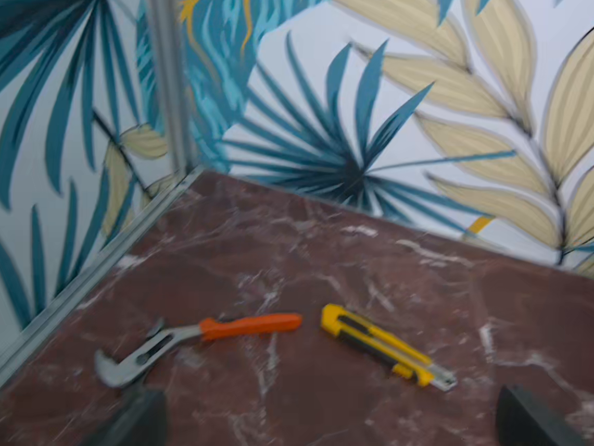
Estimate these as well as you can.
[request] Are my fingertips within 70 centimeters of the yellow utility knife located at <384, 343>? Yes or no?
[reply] yes
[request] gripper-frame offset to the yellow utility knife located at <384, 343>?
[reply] right by 6.2 centimeters / down by 22.0 centimeters / forward by 22.1 centimeters
